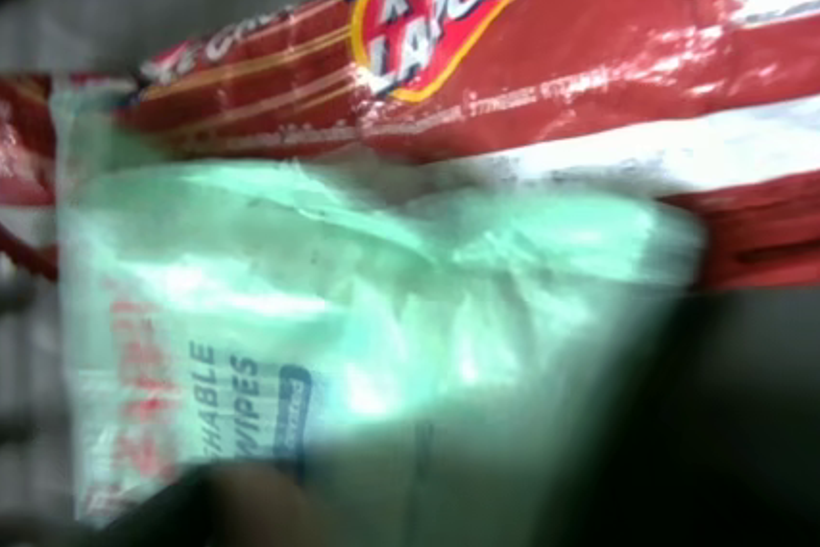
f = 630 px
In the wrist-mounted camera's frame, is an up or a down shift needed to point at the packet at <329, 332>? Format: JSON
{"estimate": "up"}
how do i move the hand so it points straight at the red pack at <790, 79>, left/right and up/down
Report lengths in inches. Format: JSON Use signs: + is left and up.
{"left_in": -1.6, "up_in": 2.4}
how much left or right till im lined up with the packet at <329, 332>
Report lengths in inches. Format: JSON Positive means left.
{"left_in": 0.6}
